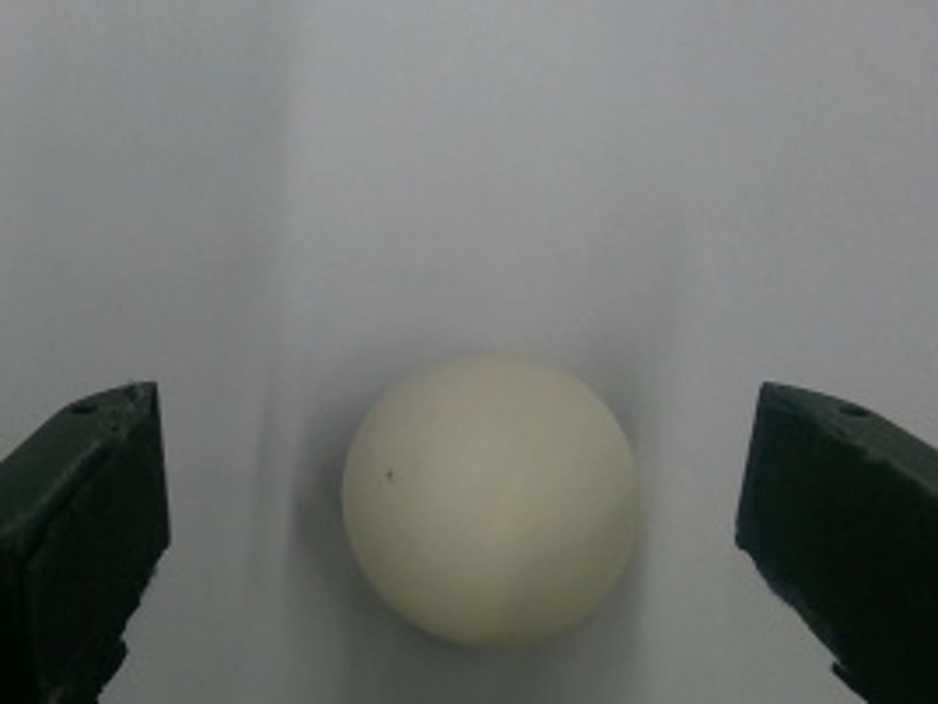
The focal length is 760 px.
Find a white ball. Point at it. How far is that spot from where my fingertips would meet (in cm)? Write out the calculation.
Where the fingertips would meet: pixel (457, 422), depth ≈ 11.2 cm
White ball: pixel (488, 478), depth ≈ 9.0 cm
Ahead = object depth − fingertip depth = 9.0 − 11.2 = -2.2 cm
Right of the fingertips ≈ 0.2 cm
Down from the fingertips ≈ 0.5 cm
Straight-line distance = √(ahead² + right² + down²) = √((-2.2)² + 0.2² + 0.5²) = 2.3 cm
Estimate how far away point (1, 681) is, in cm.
6.3
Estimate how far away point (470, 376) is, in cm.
10.0
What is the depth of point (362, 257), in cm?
12.8
